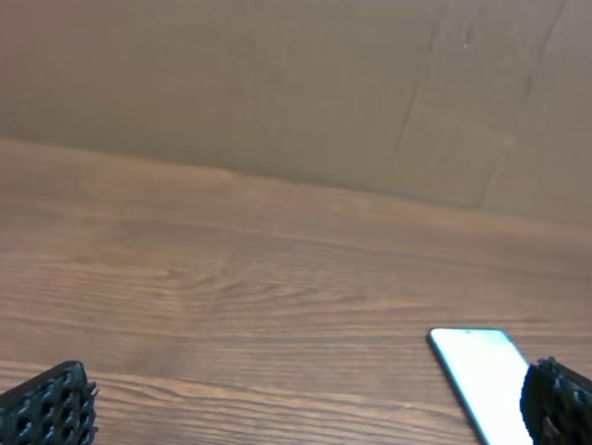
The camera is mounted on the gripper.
Prompt: What lateral offset separates the phone from the gripper's fingertips?
Options: left: 148 millimeters | right: 148 millimeters
Response: right: 148 millimeters

Prompt: How much reach is still needed along the approach axis to get level with the phone?
Options: 203 millimeters | 312 millimeters | 480 millimeters
Response: 203 millimeters

